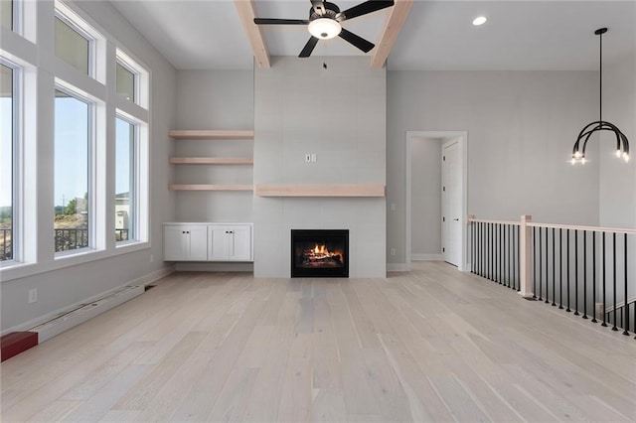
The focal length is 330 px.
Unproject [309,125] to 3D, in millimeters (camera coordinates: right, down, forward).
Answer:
(-133, -1356, 5242)

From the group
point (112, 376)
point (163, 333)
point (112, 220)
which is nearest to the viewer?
point (112, 376)

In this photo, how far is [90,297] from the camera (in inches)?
141

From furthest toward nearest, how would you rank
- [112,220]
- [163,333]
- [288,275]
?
[288,275], [112,220], [163,333]

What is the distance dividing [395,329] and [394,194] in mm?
3173

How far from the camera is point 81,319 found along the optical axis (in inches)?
121

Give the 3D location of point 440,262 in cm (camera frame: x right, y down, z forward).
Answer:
(250, 104, 677)

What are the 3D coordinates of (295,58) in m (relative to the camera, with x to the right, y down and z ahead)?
(-0.35, -2.41, 5.22)

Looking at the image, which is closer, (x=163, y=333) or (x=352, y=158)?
(x=163, y=333)

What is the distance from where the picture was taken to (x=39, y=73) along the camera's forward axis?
2.89m

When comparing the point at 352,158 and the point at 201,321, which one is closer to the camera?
the point at 201,321

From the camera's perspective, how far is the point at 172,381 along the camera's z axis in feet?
6.57

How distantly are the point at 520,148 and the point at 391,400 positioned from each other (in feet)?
18.0

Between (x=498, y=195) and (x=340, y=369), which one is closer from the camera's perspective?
(x=340, y=369)

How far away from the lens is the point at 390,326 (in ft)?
9.85

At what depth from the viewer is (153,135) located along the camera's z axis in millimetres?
4992

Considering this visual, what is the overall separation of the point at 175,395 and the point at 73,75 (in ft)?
10.6

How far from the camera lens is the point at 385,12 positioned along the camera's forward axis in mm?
3977

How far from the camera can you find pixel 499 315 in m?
3.34

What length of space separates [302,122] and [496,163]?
346cm

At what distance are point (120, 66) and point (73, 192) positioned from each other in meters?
1.93

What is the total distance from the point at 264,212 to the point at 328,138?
60.8 inches

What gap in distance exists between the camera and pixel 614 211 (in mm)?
5520
